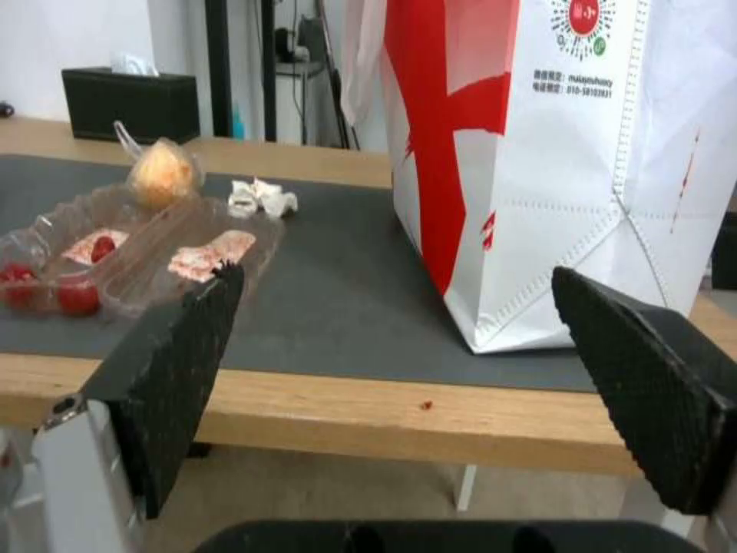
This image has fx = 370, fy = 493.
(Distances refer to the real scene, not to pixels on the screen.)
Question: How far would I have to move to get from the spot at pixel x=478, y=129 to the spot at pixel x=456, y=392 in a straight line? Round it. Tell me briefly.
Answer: About 6 in, straight-line.

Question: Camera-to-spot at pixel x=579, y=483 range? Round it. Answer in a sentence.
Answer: I'd estimate 48 in.

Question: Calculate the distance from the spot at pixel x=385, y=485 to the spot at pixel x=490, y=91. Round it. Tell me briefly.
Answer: Roughly 41 in in a straight line.

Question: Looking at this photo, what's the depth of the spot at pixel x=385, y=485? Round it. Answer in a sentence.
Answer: The spot at pixel x=385, y=485 sits about 45 in away.

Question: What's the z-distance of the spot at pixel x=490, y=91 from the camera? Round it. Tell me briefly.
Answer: 10 in from the camera.

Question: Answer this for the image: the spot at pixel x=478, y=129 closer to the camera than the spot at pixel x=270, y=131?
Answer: Yes

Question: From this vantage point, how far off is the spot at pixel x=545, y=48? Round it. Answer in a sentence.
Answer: It's 10 in away.

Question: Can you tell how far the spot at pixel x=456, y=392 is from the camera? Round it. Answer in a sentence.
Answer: I'd estimate 11 in.

